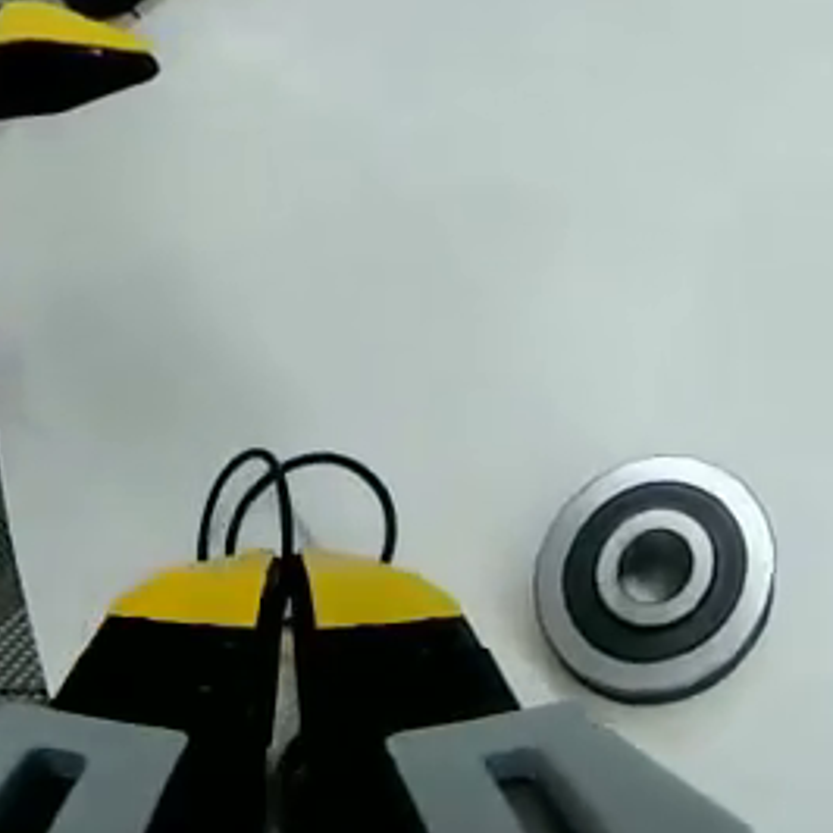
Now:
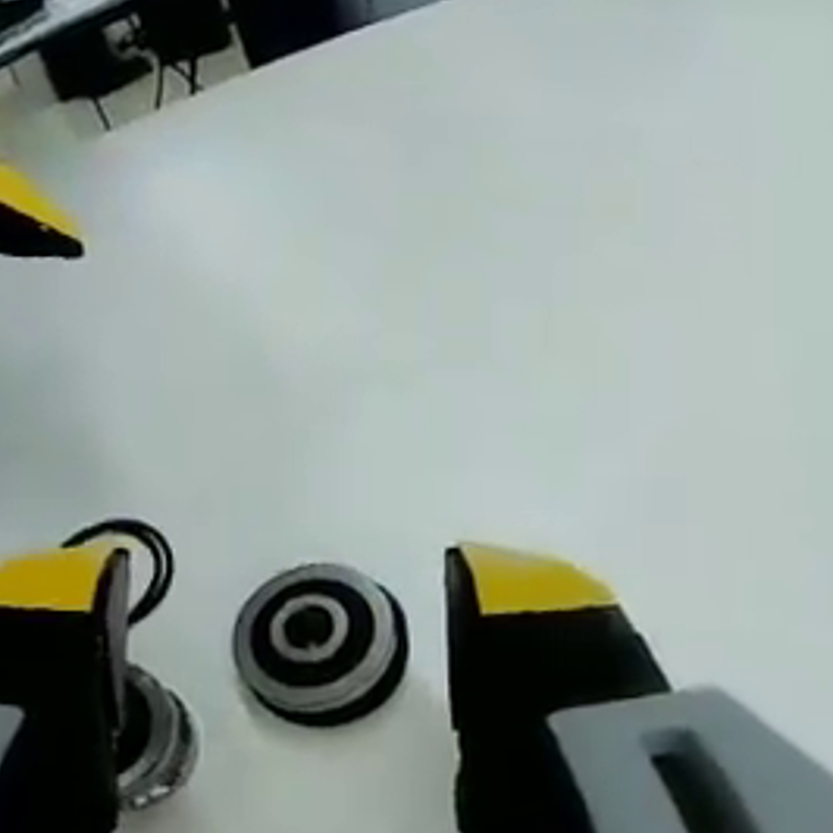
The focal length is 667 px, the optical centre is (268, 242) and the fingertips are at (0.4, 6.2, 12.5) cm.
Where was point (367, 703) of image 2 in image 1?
[731, 665]
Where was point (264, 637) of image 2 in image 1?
[587, 587]
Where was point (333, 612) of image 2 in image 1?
[690, 537]
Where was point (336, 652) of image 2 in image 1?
[701, 601]
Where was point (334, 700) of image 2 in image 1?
[701, 668]
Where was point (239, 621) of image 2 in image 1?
[539, 568]
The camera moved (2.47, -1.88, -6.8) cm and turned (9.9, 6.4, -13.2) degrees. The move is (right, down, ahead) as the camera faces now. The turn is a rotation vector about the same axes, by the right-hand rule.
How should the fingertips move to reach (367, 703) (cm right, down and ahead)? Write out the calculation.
Match in image 1: (731, 665)
Lens distortion: too large to triangulate
Depth by eye ≈ 13.3 cm
Right of the camera ≈ 2.4 cm
Down from the camera ≈ 11.2 cm
Offset = (right, down, depth) - fingertips = (2.4, 11.2, 13.3) - (0.4, 6.2, 12.5) = (2.0, 5.0, 0.8) cm
If I closed now, would that point be between the fingertips? no
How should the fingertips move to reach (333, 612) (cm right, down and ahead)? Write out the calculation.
Match in image 1: (690, 537)
Lens distortion: too large to triangulate
Depth by eye ≈ 14.6 cm
Right of the camera ≈ 1.6 cm
Down from the camera ≈ 9.1 cm
Offset = (right, down, depth) - fingertips = (1.6, 9.1, 14.6) - (0.4, 6.2, 12.5) = (1.2, 2.9, 2.1) cm
If I closed now, would that point be between the fingertips? no
